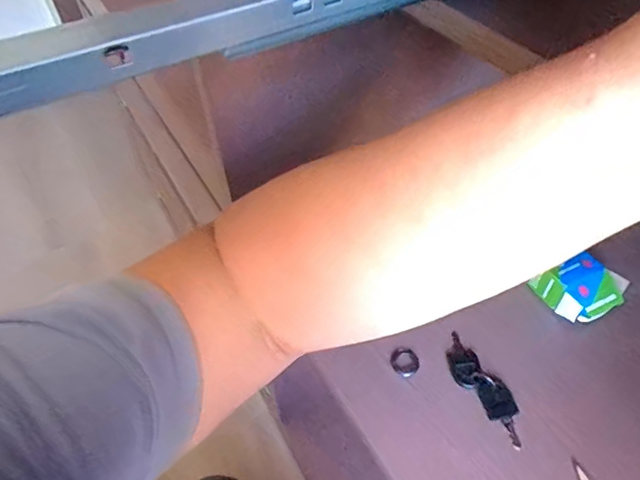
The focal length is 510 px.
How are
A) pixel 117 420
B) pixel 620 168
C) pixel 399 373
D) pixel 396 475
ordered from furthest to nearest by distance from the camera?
1. pixel 399 373
2. pixel 396 475
3. pixel 117 420
4. pixel 620 168

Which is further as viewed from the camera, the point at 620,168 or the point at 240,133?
the point at 240,133

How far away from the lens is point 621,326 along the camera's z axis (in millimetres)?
426

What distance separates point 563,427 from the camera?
38.9 centimetres

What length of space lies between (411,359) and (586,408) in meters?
0.14

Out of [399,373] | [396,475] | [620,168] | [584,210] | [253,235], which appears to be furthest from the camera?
[399,373]

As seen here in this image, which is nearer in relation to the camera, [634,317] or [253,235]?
[253,235]

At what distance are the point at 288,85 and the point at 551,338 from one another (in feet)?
1.03

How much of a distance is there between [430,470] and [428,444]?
19 millimetres

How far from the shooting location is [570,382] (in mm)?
415

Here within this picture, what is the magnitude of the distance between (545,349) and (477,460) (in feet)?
0.39

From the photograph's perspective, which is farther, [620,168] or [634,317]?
[634,317]

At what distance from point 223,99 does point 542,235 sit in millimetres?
279

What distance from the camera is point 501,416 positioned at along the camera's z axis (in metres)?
0.39

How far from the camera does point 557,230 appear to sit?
7.64 inches

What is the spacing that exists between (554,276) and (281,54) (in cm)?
29.7

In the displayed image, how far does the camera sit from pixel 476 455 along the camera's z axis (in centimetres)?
38.0

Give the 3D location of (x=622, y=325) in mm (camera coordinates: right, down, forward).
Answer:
(255, 72, 426)

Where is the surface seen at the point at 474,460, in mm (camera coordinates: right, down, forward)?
(115, 165, 378)

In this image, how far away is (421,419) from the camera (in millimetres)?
396

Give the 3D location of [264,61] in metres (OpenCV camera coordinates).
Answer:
(-0.043, -0.136, 0.386)

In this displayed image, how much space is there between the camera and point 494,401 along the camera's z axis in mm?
399

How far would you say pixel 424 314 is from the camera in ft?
0.86
